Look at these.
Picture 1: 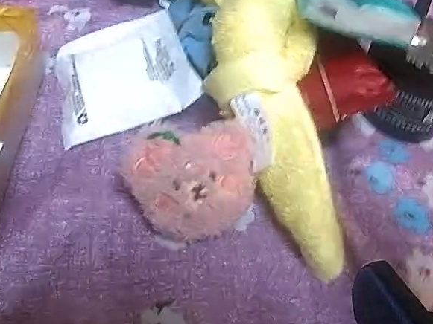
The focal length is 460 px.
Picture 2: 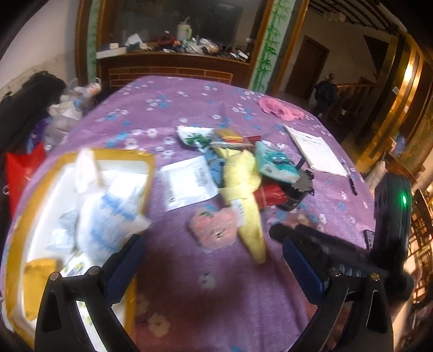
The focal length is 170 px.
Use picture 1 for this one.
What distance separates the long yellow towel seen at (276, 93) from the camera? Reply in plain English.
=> Measured from the camera, the long yellow towel seen at (276, 93) is 19.9 cm away.
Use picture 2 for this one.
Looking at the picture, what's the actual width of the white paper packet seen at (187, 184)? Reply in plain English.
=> The span of the white paper packet seen at (187, 184) from edge to edge is 7.3 cm.
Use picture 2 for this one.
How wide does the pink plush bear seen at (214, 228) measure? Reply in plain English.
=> The pink plush bear seen at (214, 228) is approximately 5.6 cm in width.
